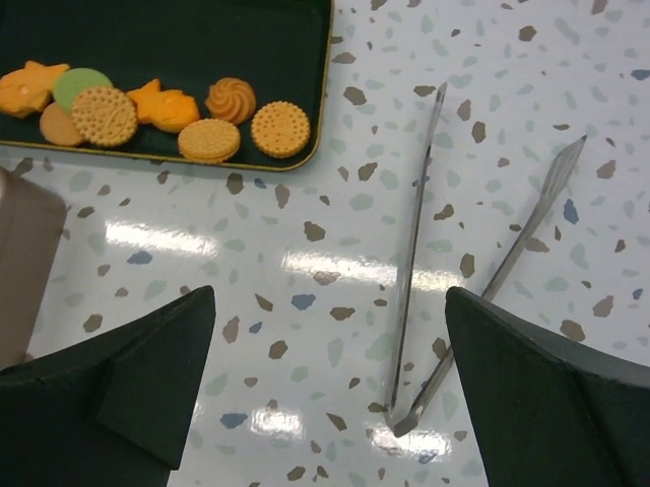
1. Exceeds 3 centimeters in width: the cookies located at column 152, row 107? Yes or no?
Yes
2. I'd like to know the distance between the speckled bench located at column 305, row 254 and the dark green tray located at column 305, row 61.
17.3 centimeters
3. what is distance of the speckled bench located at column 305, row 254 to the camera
32.3 centimeters
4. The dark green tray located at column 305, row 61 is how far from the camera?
35.2 centimeters
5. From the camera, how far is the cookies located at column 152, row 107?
32.2 centimeters
